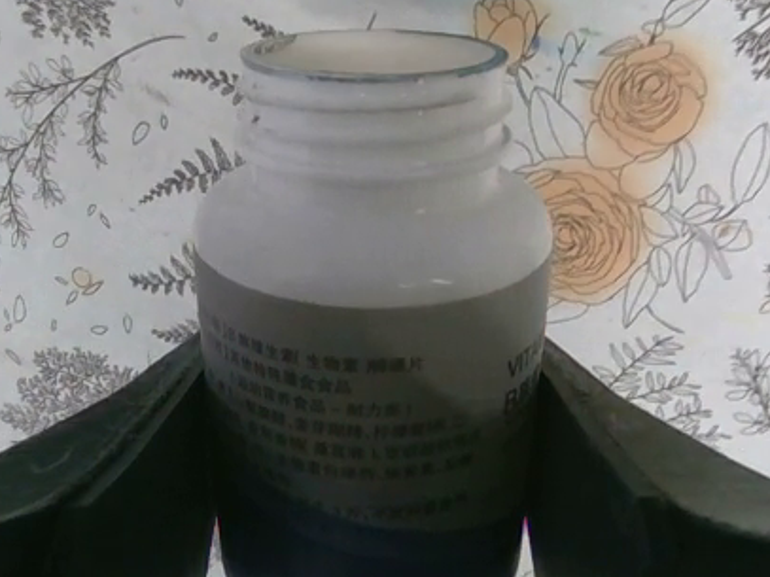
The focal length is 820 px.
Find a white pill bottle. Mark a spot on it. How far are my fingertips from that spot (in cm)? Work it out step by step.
Where the fingertips would meet: at (372, 347), depth ≈ 14.9 cm
White pill bottle: at (371, 231), depth ≈ 9.4 cm
Forward = object depth - fingertip depth = 9.4 - 14.9 = -5.5 cm
Right of the fingertips ≈ 0.1 cm
Down from the fingertips ≈ -2.0 cm
Distance = √(forward² + right² + down²) = √((-5.5)² + 0.1² + (-2.0)²) = 5.9 cm
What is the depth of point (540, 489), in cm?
12.3
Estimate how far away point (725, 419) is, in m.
0.227
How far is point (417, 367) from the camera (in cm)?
9.7
